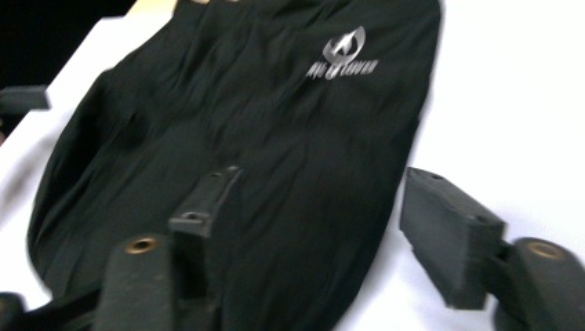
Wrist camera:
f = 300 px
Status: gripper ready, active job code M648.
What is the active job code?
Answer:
It is M648.
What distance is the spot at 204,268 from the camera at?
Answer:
approx. 67 millimetres
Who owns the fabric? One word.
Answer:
Unknown
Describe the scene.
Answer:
A piece of black fabric with a small white logo lies on a white surface. Dark gripper parts show at the bottom of the view, blurred and close to the camera.
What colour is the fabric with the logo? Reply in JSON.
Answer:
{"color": "black"}
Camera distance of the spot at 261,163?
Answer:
approx. 192 millimetres
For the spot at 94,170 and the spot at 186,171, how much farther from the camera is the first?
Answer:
approx. 55 millimetres
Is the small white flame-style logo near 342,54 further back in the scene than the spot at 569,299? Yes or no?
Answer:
yes
